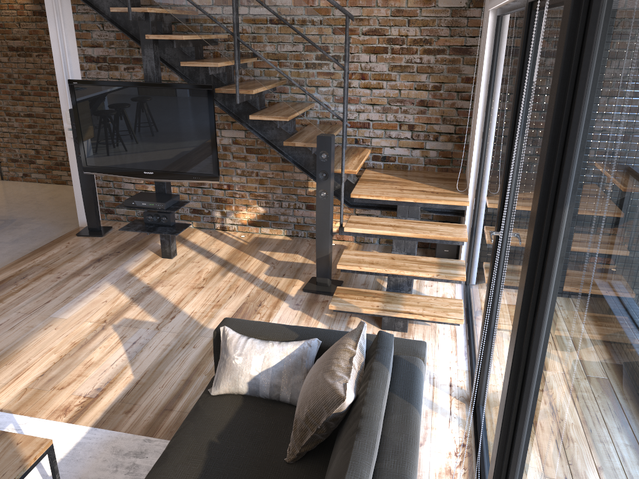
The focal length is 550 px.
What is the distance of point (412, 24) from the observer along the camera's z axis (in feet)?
14.9

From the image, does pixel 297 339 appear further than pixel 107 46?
No

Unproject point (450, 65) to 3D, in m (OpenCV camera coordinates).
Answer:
(1.09, -1.51, 4.58)

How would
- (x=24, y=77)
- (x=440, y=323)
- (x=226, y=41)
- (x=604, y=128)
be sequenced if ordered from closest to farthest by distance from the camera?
(x=604, y=128), (x=440, y=323), (x=226, y=41), (x=24, y=77)

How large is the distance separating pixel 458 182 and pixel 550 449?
340cm

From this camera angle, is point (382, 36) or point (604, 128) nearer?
point (604, 128)

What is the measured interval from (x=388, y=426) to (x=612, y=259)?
116 cm

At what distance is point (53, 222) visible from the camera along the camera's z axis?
6365 mm

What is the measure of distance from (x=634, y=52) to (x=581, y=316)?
0.55 m

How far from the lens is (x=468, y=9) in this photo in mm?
4402

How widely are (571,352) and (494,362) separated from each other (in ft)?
4.36

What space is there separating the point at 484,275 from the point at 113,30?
13.3ft

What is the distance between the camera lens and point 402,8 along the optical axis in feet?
14.8

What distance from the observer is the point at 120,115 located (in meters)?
4.34

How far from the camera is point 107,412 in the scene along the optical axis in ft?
9.62

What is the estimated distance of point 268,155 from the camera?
520 cm

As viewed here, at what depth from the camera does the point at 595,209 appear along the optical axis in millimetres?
1202

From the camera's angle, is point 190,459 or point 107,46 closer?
point 190,459

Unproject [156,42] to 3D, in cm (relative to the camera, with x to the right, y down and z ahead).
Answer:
(-126, -159, 429)

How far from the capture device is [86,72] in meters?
5.29

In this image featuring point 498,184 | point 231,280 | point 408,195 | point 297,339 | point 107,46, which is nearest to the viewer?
point 297,339

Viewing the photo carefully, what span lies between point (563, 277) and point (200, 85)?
10.9ft

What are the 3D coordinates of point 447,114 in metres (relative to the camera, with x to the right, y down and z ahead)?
(1.09, -1.14, 4.72)
